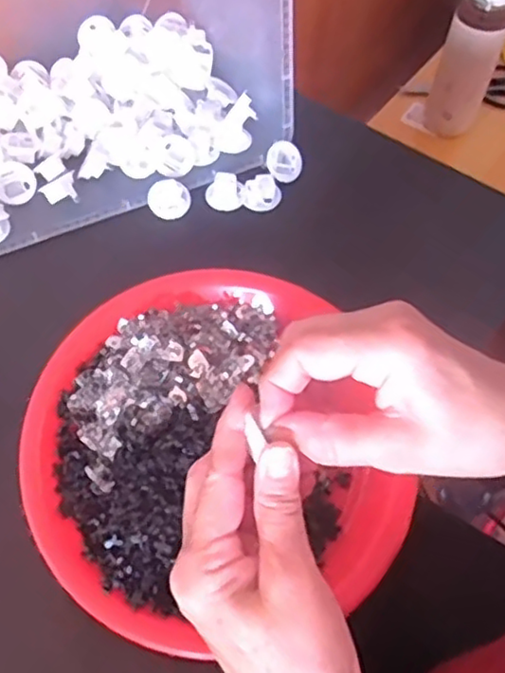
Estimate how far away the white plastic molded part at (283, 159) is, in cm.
53.6
